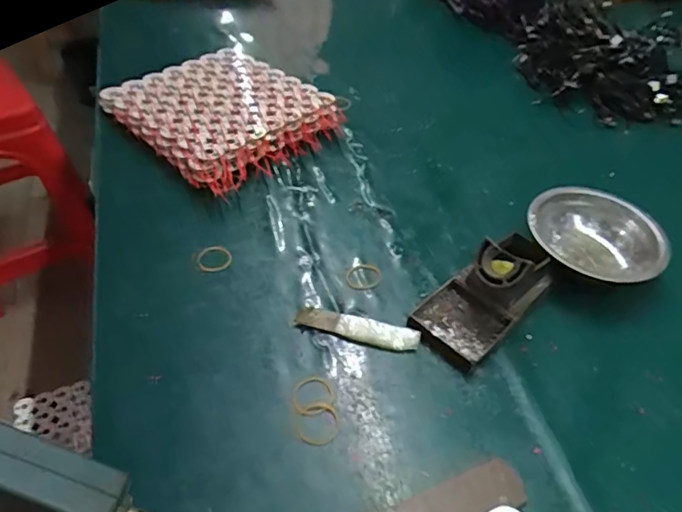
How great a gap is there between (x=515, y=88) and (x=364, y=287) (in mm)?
433

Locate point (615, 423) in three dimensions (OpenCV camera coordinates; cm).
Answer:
(21.5, 13.1, 40.7)

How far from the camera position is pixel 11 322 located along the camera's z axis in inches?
46.51

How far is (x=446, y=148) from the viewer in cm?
64.2

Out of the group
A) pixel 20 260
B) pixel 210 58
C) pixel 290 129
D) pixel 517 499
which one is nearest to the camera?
pixel 517 499

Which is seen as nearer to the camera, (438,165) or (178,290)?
(178,290)

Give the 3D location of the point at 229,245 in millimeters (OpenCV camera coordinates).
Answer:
(-110, -10, 515)

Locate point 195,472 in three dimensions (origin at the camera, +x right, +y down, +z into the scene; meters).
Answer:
(-0.099, 0.147, 0.352)

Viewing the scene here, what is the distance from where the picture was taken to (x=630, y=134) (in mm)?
690

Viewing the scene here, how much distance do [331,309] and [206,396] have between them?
13.1 cm

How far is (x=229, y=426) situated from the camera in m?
0.38

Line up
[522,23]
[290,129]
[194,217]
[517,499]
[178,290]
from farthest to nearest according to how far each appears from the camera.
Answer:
[522,23]
[290,129]
[194,217]
[178,290]
[517,499]

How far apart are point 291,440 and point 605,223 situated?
0.39m

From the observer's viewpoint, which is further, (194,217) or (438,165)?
(438,165)

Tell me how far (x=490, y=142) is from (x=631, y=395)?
0.35 m

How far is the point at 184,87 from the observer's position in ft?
2.08

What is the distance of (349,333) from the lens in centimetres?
44.3

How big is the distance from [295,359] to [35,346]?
104.9 centimetres

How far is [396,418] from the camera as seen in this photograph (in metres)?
0.40

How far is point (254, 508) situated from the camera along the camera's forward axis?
34.8 centimetres

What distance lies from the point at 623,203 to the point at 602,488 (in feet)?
0.94

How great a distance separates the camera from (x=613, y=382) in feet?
1.42

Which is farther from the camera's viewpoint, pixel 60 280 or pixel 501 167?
pixel 60 280
